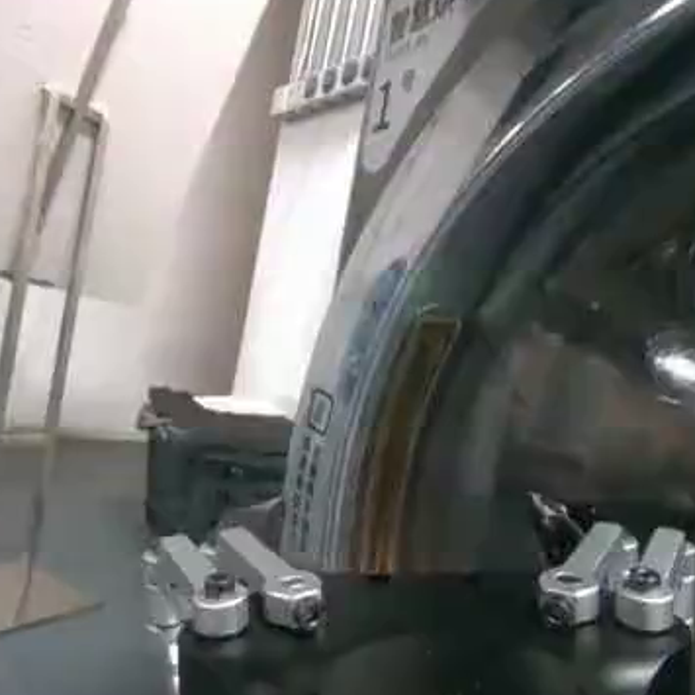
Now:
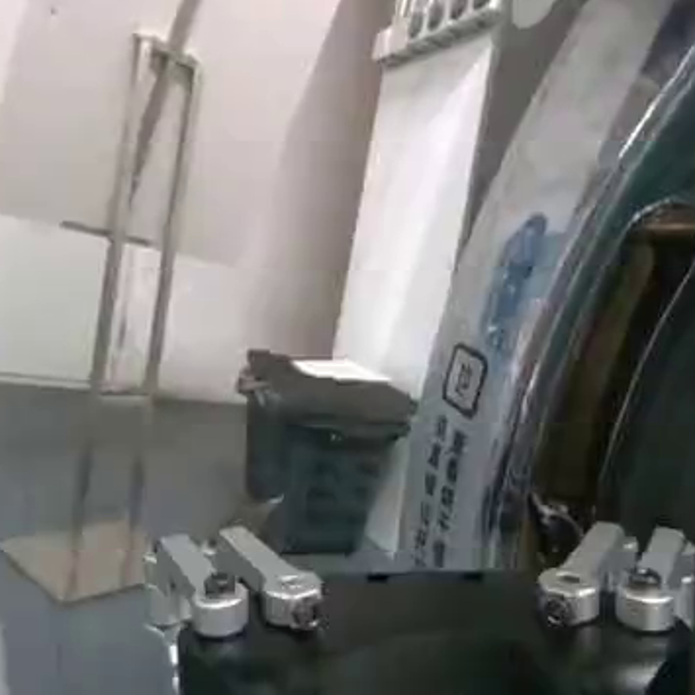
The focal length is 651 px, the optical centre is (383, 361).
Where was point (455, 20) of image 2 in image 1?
[346, 86]
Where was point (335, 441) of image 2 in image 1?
[235, 473]
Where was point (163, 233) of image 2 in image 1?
[67, 277]
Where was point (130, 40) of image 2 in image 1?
[37, 94]
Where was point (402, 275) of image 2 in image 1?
[299, 314]
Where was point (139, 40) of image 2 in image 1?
[47, 93]
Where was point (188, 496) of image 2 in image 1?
[86, 534]
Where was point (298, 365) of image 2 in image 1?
[199, 401]
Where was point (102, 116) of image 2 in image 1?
[8, 165]
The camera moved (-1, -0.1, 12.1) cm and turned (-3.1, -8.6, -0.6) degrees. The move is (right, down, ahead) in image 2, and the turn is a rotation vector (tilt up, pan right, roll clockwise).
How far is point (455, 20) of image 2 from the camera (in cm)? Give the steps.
Same point in image 1: (346, 86)
Lens distortion: small
Without the rotation = (346, 86) rotated by (3.1, 8.6, 0.6) degrees = (447, 43)
Parallax in y = 43 - 20 = 23 px
Pixels from centre = 43 - 361 = -318 px
Depth = (focal length * move down - pixels from centre * move ahead) / parallax = (651 * (-0.1) - (-318) * 12.1) / 23 = (-65.1 - (-3847.8)) / 23 = 3782.7 / 23 = 164.5 cm
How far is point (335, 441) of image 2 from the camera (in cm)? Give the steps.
Same point in image 1: (235, 473)
Lens distortion: small
Without the rotation = (235, 473) rotated by (3.1, 8.6, 0.6) degrees = (335, 434)
Parallax in y = 434 - 441 = -7 px, too small to triangulate
Estimated depth ≈ 154.6 cm
